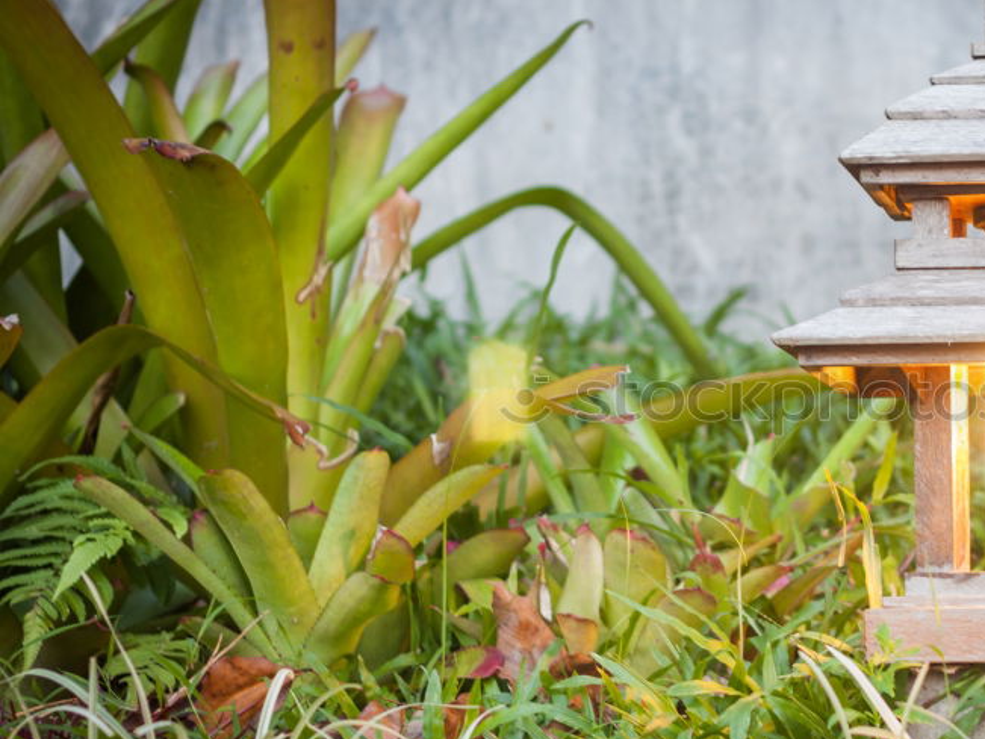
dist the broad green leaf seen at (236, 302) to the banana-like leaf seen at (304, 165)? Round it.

About 0.2 metres.

